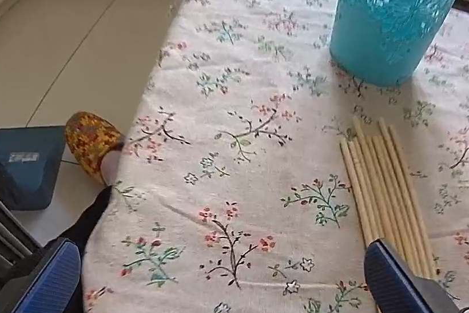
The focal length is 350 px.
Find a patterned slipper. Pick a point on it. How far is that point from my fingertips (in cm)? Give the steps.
Where the fingertips would meet: pixel (218, 234), depth ≈ 13.1 cm
Patterned slipper: pixel (92, 135), depth ≈ 65.8 cm
Forward = object depth - fingertip depth = 65.8 - 13.1 = 52.7 cm
Right of the fingertips ≈ -24.7 cm
Down from the fingertips ≈ -4.8 cm
Straight-line distance = sqrt(forward^2 + right^2 + down^2) = sqrt(52.7^2 + (-24.7)^2 + (-4.8)^2) = 58.4 cm
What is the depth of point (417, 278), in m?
0.082
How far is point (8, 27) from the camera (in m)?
1.116
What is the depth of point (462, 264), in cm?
20.9
